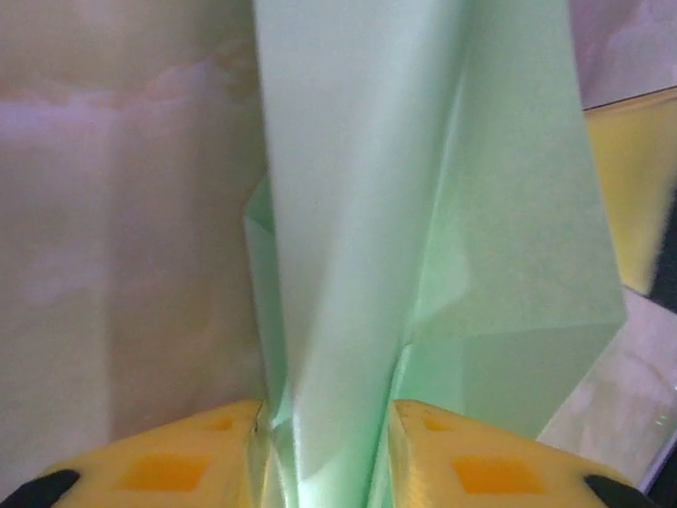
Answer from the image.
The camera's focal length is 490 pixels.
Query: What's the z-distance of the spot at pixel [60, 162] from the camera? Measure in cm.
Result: 6.4 cm.
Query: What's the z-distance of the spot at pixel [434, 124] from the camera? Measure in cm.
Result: 11.1 cm.
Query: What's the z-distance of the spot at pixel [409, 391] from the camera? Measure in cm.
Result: 12.1 cm.
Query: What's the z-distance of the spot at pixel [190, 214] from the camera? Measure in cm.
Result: 7.8 cm.
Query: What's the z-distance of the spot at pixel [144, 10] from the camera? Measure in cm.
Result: 6.7 cm.
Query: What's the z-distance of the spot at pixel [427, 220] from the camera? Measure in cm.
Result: 11.7 cm.
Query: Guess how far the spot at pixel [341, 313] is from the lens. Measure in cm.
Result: 10.3 cm.
